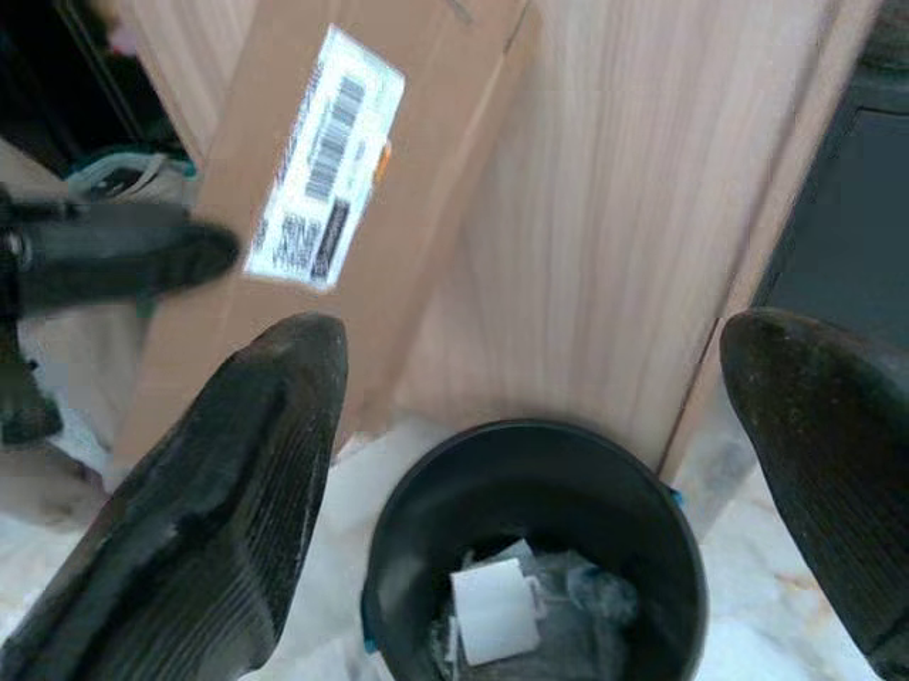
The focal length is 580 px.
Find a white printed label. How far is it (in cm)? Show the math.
Location: (317, 202)
Edge pixels: (290, 278), (370, 51)
Size in the image = √((370 − 290)² + (278 − 51)²) = 241 px
Physical size ≈ 10.1 cm
Depth = focal length × physical size ÷ size in the image = 580 × 10.1 ÷ 241 = 24.3 cm
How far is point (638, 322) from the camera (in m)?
0.471
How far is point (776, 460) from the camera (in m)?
0.086
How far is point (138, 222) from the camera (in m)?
0.194
